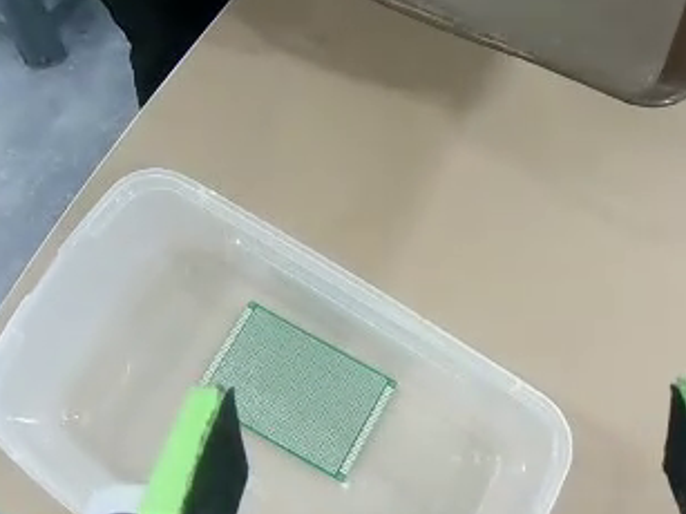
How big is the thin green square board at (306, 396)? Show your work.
Real size ≈ 11.7 cm
Edge pixels: (221, 348), (369, 432)
Size in the image = √((369 − 221)² + (432 − 348)²) = 170 px
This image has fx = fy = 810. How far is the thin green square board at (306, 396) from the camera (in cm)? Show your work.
Distance = focal length × real size / size in the image = 810 × 11.7 / 170 = 55.7 cm
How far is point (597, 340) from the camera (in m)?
0.578
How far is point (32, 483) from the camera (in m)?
0.473
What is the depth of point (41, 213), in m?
1.417
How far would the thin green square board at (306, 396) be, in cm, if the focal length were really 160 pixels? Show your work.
Distance = focal length × real size / size in the image = 160 × 11.7 / 170 = 11.0 cm
